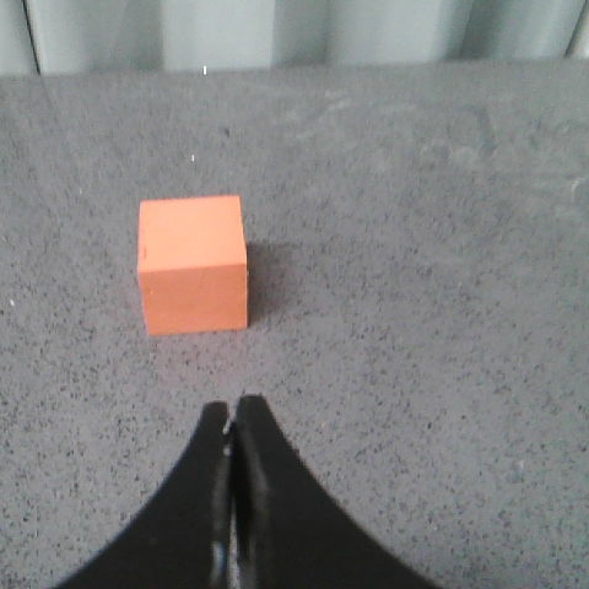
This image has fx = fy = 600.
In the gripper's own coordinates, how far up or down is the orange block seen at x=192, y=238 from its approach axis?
Down by 2.7 centimeters
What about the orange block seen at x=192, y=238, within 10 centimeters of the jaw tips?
No
